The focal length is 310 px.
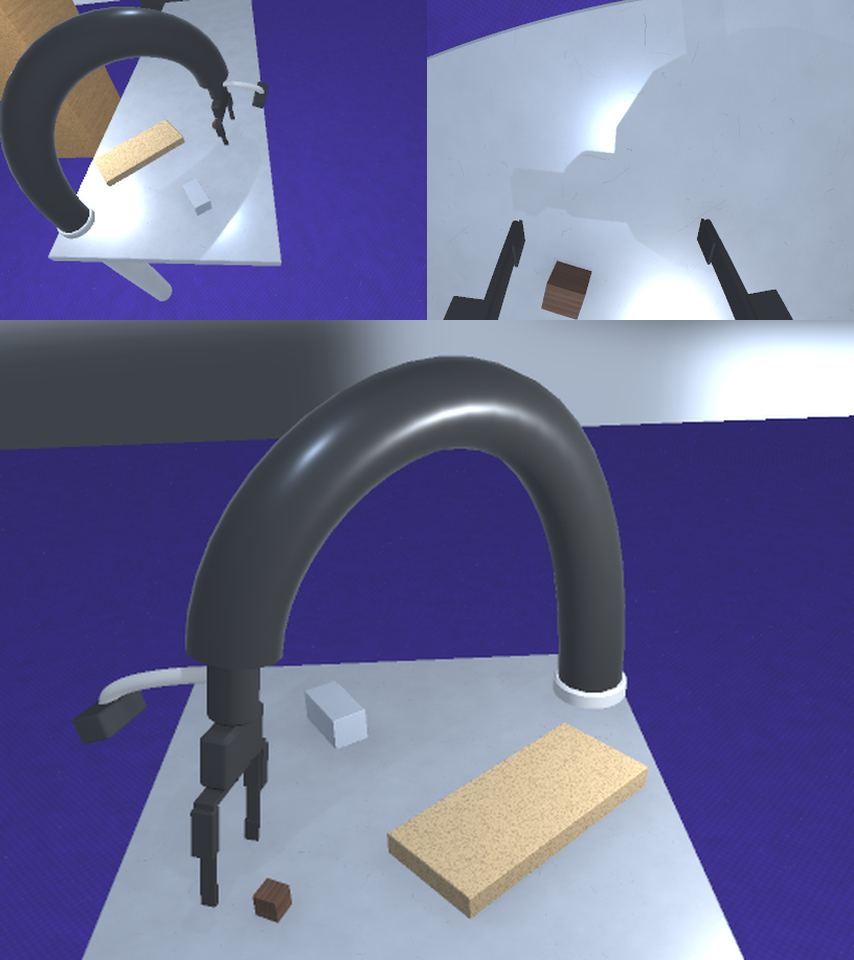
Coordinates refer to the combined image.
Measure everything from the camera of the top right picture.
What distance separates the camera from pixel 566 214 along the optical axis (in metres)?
0.176

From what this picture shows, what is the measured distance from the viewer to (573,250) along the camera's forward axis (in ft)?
0.603

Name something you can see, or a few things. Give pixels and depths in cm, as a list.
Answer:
- cube (566, 290): 16.6 cm

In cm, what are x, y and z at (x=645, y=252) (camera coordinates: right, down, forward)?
(0.4, 5.5, 18.3)

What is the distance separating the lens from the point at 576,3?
2.930 ft

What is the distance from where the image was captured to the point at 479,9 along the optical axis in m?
0.892

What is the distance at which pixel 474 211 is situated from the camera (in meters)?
0.178

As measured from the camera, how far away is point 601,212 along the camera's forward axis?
0.574 feet

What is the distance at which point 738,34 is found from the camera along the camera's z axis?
0.471 ft

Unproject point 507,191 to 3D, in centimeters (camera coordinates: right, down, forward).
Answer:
(-7.8, 1.9, 17.2)

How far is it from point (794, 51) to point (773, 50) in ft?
0.043

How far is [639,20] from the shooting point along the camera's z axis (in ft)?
0.468
